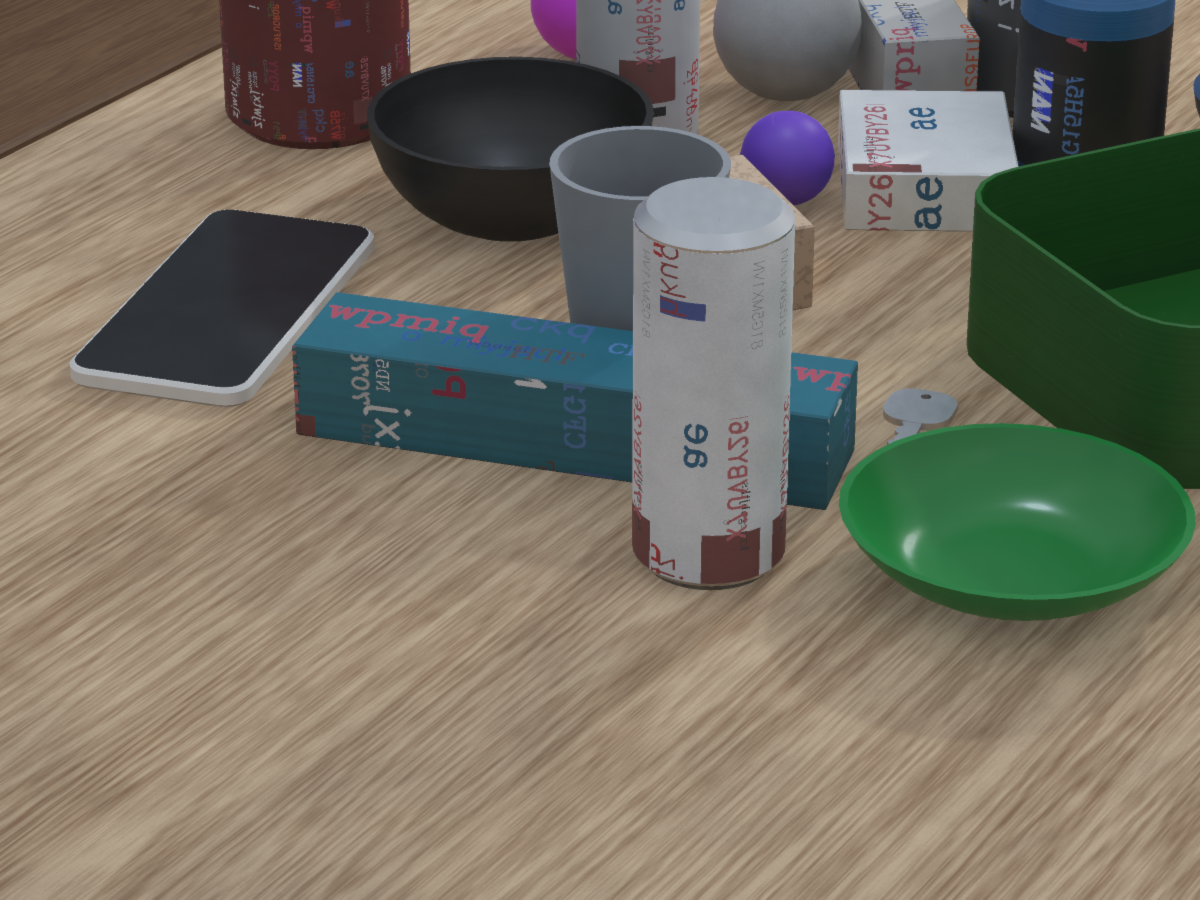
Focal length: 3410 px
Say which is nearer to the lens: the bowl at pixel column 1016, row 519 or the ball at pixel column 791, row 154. The bowl.
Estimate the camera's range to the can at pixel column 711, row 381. Roughly 1.12 m.
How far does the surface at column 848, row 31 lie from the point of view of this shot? Roughly 1.51 m.
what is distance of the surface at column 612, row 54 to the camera Roughly 1.45 m.
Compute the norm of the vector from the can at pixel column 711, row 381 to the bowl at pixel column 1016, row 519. Roughly 0.14 m.
